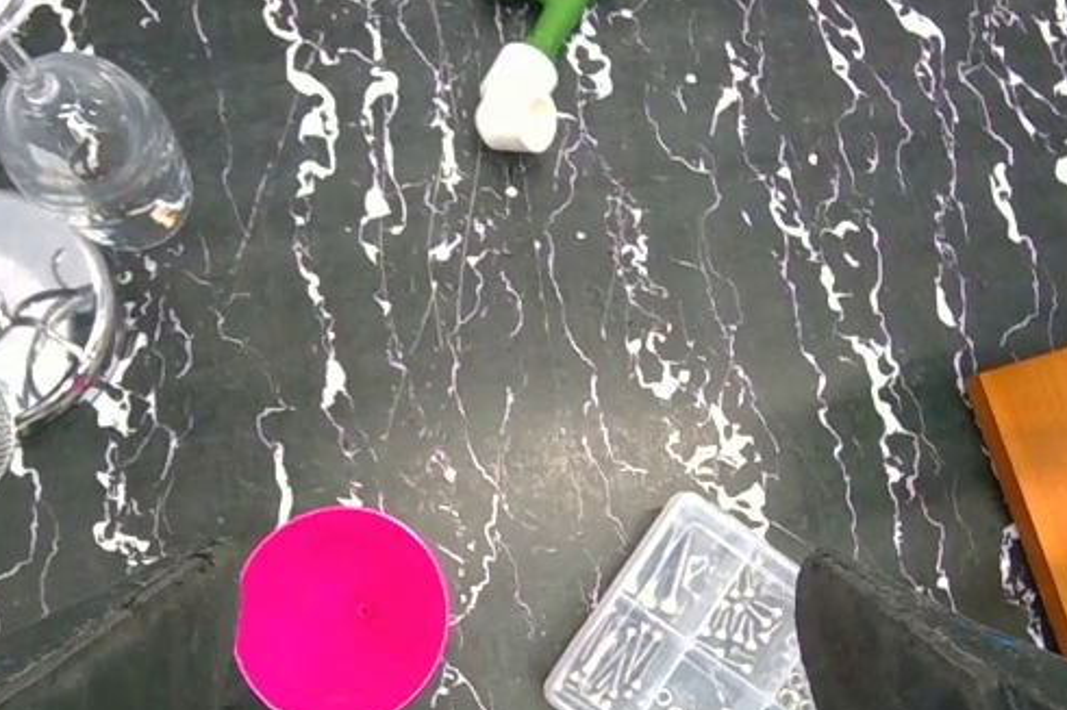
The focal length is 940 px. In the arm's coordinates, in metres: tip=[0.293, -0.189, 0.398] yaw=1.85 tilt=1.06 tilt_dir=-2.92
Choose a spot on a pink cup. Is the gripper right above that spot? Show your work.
Pink cup: pixel (344, 591)
Going straight down, the gripper lands at: (454, 606)
Error right in the image ≈ -0.047 m
Error up in the image ≈ 0.003 m
Image right, in the arm's axes = (cos(yaw), sin(yaw)) = (cos(1.85), sin(1.85)) = (-0.276, 0.961)
Image up, in the arm's axes = (-sin(yaw), cos(yaw)) = (-0.961, -0.276)
Move = error right × image right + error up × image up = -0.047 × (-0.276, 0.961) + 0.003 × (-0.961, -0.276) = (0.010, -0.046) m
Goal = tip + move = (0.293, -0.189) + (0.010, -0.046) = (0.303, -0.235) m
Length of the move = √(0.010² + (-0.046)²) = 0.047 m
Lined up (within 0.02 m)? 0.047 ≥ 0.02, so no
